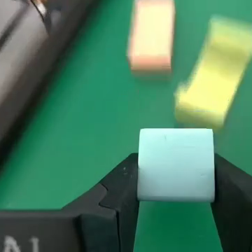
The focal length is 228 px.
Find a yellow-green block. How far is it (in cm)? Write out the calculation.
Pixel: (217, 73)
Opposite edges: (195, 64), (239, 83)
Size in pixels = √((239 - 195)² + (83 - 64)²) = 48 px
Physical size ≈ 3.1 cm
Depth = focal length · physical size / size in pixels = 228 · 3.1 / 48 = 14.7 cm
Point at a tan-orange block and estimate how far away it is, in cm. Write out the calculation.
Pixel: (151, 36)
Opposite edges: (130, 35), (174, 37)
Size in pixels = √((174 - 130)² + (37 - 35)²) = 44 px
Physical size ≈ 3.2 cm
Depth = focal length · physical size / size in pixels = 228 · 3.2 / 44 = 16.6 cm
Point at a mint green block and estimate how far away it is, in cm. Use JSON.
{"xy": [176, 164], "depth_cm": 9.2}
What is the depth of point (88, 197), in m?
0.066
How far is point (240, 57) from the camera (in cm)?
14.4
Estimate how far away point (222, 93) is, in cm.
14.0
